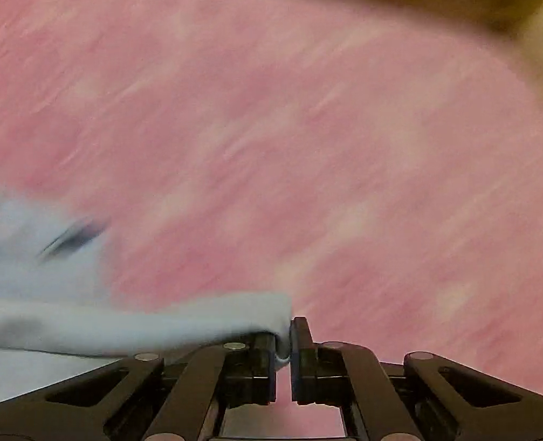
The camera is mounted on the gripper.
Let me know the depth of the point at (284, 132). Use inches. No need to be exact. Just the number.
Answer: 16
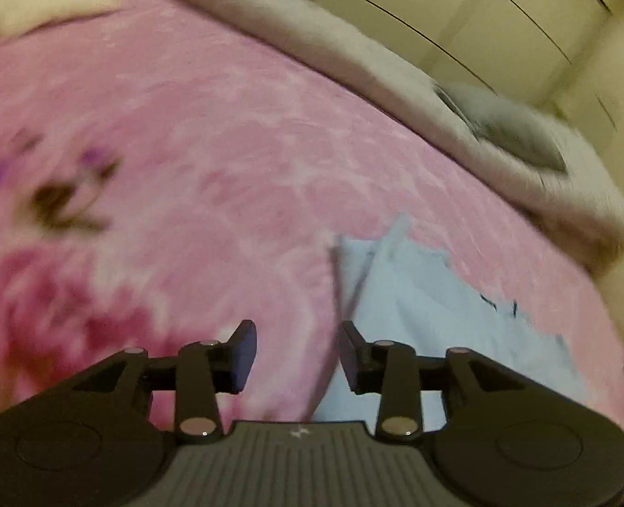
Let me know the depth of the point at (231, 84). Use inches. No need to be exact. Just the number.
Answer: 20
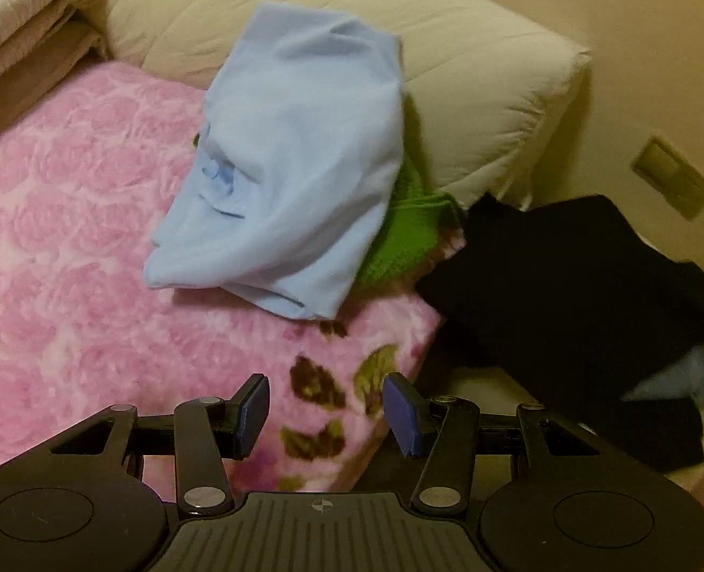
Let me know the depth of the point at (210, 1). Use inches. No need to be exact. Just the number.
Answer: 20
